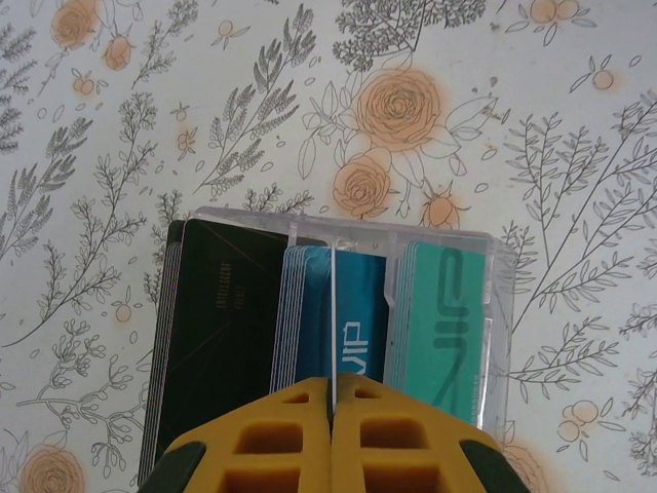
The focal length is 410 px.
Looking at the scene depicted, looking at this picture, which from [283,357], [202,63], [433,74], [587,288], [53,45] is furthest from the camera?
[53,45]

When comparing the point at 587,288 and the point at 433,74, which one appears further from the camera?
the point at 433,74

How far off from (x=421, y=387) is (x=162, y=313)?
3.57 inches

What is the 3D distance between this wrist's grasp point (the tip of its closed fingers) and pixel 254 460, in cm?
3.7

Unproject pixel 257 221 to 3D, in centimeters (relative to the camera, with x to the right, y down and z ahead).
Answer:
(-3.3, -1.3, 20.0)

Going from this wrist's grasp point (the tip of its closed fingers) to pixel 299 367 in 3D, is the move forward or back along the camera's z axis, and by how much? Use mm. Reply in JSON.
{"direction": "forward", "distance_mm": 37}

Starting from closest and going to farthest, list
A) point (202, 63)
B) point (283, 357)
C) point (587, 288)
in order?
point (283, 357) → point (587, 288) → point (202, 63)

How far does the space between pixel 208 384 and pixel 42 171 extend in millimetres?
182

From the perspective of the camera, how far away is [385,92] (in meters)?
0.194

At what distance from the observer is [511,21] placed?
0.609 ft

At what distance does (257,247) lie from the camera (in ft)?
0.455

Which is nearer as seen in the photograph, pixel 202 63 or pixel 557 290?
pixel 557 290

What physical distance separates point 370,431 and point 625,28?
20.7cm

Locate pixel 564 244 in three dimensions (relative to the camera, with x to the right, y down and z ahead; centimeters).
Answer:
(10.3, -0.1, 17.2)

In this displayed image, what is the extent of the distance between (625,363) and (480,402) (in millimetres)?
61

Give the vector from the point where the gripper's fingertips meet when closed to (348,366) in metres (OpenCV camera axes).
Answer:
(0.007, 0.007, 0.047)

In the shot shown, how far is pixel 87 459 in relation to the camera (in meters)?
0.207

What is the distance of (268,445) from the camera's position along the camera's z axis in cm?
7.2

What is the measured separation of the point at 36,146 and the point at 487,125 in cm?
24.7

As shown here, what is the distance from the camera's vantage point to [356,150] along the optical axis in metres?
0.194

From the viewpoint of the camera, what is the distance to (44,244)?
0.738 ft

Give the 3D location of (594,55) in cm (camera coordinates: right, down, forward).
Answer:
(12.0, -8.4, 17.7)

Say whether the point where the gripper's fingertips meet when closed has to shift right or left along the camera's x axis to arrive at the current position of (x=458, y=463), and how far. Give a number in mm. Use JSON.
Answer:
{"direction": "right", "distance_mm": 17}

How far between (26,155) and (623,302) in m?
0.315

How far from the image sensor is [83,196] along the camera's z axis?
0.223 m

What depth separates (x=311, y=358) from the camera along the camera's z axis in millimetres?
134

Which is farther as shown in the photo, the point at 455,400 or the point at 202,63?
the point at 202,63
